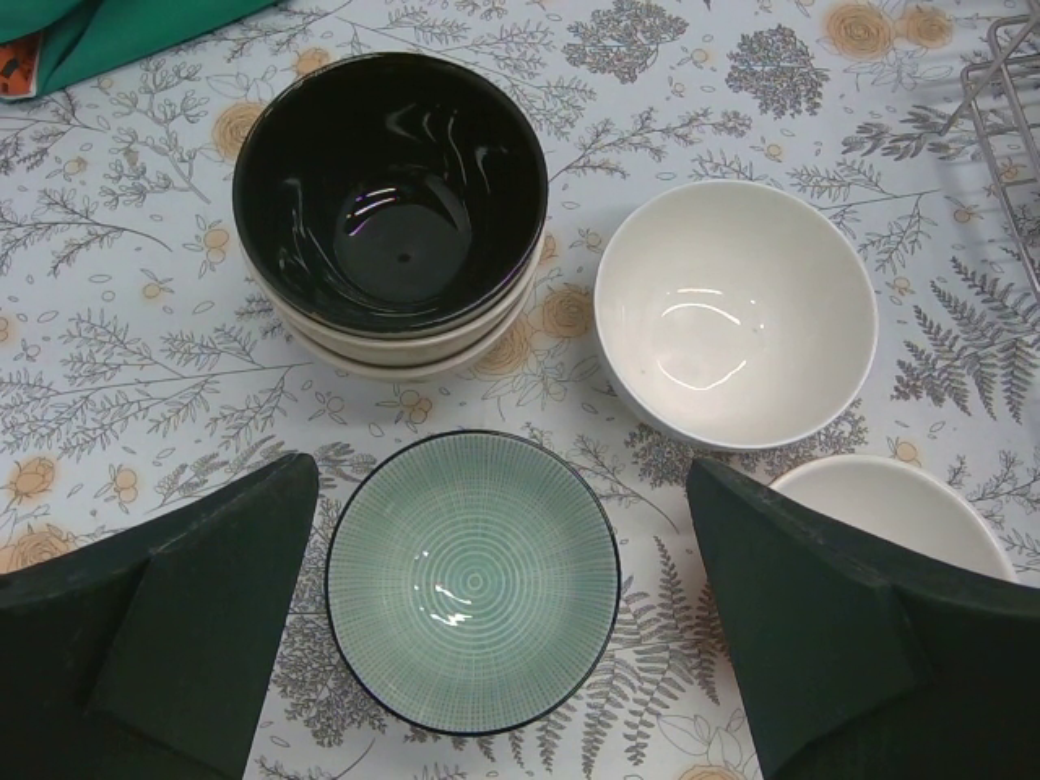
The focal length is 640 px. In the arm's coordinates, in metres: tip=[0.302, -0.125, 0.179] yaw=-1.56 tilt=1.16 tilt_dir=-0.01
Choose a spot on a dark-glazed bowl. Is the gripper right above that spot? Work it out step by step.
Dark-glazed bowl: pixel (392, 182)
Where the gripper would land: (489, 524)
Gap right in the picture ~ -0.044 m
Gap up in the picture ~ 0.135 m
Picture right, in the arm's axes = (cos(yaw), sin(yaw)) = (cos(-1.56), sin(-1.56)) = (0.011, -1.000)
Picture up, in the arm's axes = (-sin(yaw), cos(yaw)) = (1.000, 0.011)
Move = gap right * picture right + gap up * picture up = -0.044 * (0.011, -1.000) + 0.135 * (1.000, 0.011) = (0.135, 0.045) m
Goal = tip + move = (0.302, -0.125) + (0.135, 0.045) = (0.437, -0.080) m
Distance to move = sqrt(0.135**2 + 0.045**2) = 0.142 m
Lined up (within 0.02 m)? 0.142 >= 0.02, so no
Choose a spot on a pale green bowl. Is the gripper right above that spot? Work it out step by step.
Pale green bowl: pixel (475, 572)
Where the gripper would land: (489, 524)
Gap right in the picture ~ -0.005 m
Gap up in the picture ~ -0.021 m
Picture right, in the arm's axes = (cos(yaw), sin(yaw)) = (cos(-1.56), sin(-1.56)) = (0.011, -1.000)
Picture up, in the arm's axes = (-sin(yaw), cos(yaw)) = (1.000, 0.011)
Move = gap right * picture right + gap up * picture up = -0.005 * (0.011, -1.000) + (-0.021) * (1.000, 0.011) = (-0.021, 0.005) m
Goal = tip + move = (0.302, -0.125) + (-0.021, 0.005) = (0.281, -0.120) m
Distance to move = sqrt((-0.021)**2 + 0.005**2) = 0.022 m
Lined up (within 0.02 m)? 0.022 >= 0.02, so no
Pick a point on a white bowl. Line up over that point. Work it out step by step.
White bowl: pixel (738, 309)
Where the gripper would land: (489, 524)
Gap right in the picture ~ 0.118 m
Gap up in the picture ~ 0.101 m
Picture right, in the arm's axes = (cos(yaw), sin(yaw)) = (cos(-1.56), sin(-1.56)) = (0.011, -1.000)
Picture up, in the arm's axes = (-sin(yaw), cos(yaw)) = (1.000, 0.011)
Move = gap right * picture right + gap up * picture up = 0.118 * (0.011, -1.000) + 0.101 * (1.000, 0.011) = (0.102, -0.117) m
Goal = tip + move = (0.302, -0.125) + (0.102, -0.117) = (0.404, -0.242) m
Distance to move = sqrt(0.102**2 + (-0.117)**2) = 0.155 m
Lined up already (within 0.02 m)? 0.155 >= 0.02, so no
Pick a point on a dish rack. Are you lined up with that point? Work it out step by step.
Dish rack: pixel (1013, 72)
Where the gripper would land: (489, 524)
Gap right in the picture ~ 0.300 m
Gap up in the picture ~ 0.258 m
Picture right, in the arm's axes = (cos(yaw), sin(yaw)) = (cos(-1.56), sin(-1.56)) = (0.011, -1.000)
Picture up, in the arm's axes = (-sin(yaw), cos(yaw)) = (1.000, 0.011)
Move = gap right * picture right + gap up * picture up = 0.300 * (0.011, -1.000) + 0.258 * (1.000, 0.011) = (0.261, -0.297) m
Goal = tip + move = (0.302, -0.125) + (0.261, -0.297) = (0.563, -0.422) m
Distance to move = sqrt(0.261**2 + (-0.297)**2) = 0.395 m
Lined up (within 0.02 m)? 0.395 >= 0.02, so no
